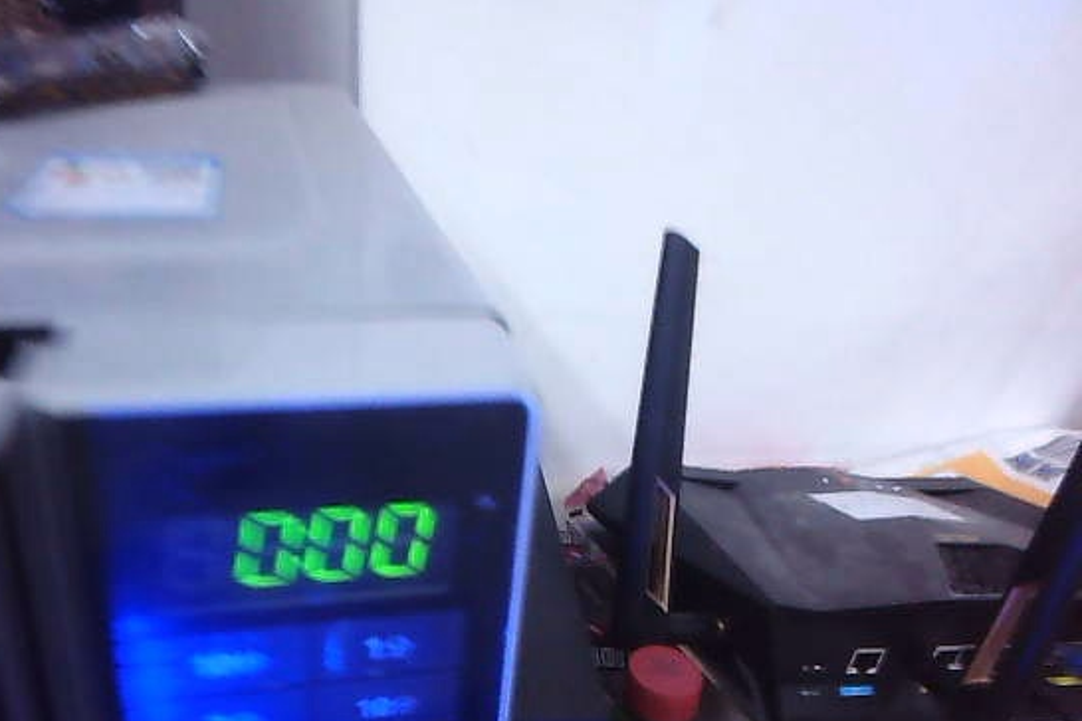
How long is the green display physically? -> Approximately 1.3 inches.
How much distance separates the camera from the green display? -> Approximately 6.0 inches.
